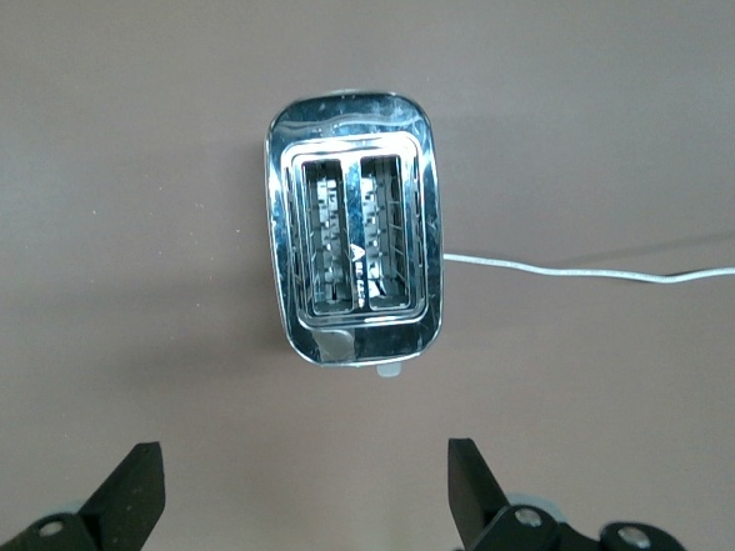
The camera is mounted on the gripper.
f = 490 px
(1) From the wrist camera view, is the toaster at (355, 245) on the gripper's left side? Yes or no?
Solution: No.
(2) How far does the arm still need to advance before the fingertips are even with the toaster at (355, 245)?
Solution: 29.2 cm.
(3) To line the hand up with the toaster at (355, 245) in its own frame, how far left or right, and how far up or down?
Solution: 3.0 cm right / 5.2 cm up.
